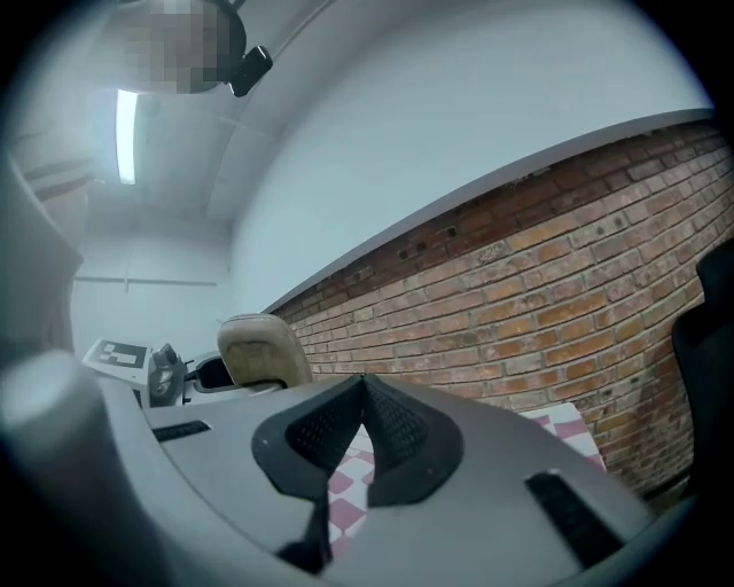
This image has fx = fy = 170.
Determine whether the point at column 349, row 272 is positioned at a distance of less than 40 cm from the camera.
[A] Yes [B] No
B
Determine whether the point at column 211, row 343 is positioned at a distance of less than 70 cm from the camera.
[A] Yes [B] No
B
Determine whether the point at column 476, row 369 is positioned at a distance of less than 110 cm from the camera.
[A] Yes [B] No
A
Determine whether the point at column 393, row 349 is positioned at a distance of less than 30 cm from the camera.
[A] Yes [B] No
B
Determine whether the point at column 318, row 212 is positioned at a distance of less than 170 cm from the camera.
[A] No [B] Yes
B
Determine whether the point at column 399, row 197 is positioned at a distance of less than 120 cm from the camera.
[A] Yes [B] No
A
